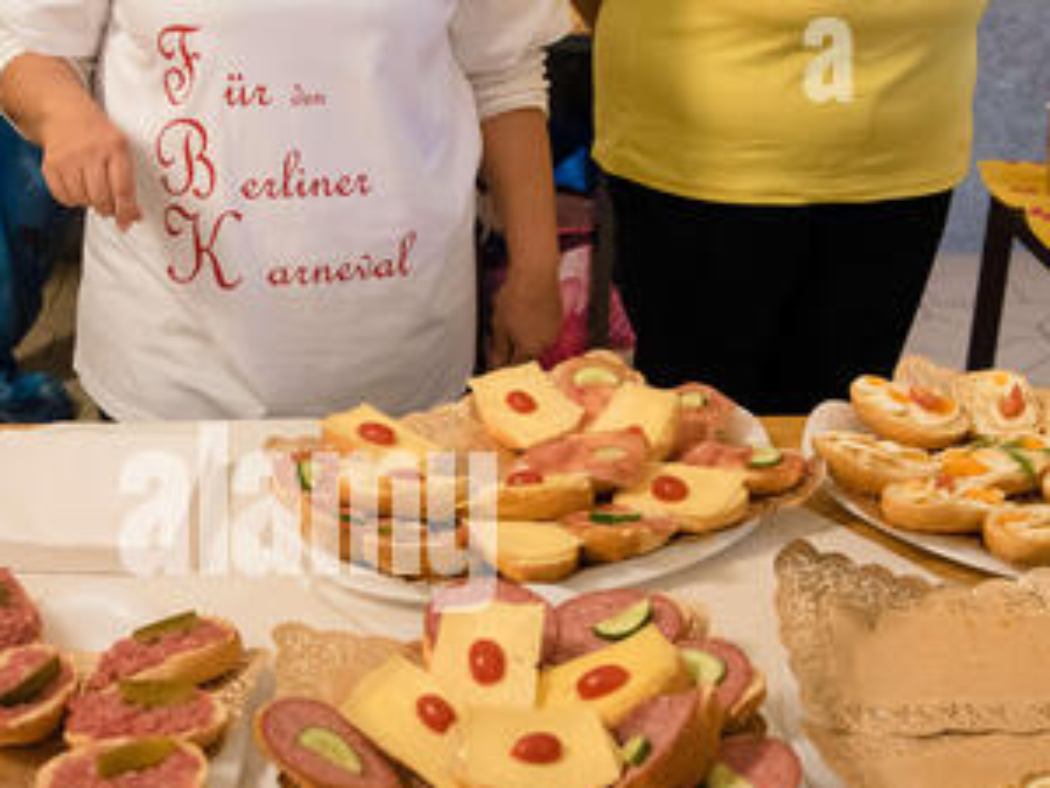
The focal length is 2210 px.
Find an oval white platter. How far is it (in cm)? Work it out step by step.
Location: (579, 576)
Edges: (327, 579), (761, 520)
Apparent size = √((761 - 327)² + (579 - 520)²) = 438 px
Real size ≈ 27.9 cm
Distance from the camera = focal length · real size / apparent size = 2210 · 27.9 / 438 = 140.8 cm
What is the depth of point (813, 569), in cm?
135.8
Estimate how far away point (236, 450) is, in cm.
157.4
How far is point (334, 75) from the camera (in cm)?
155.1
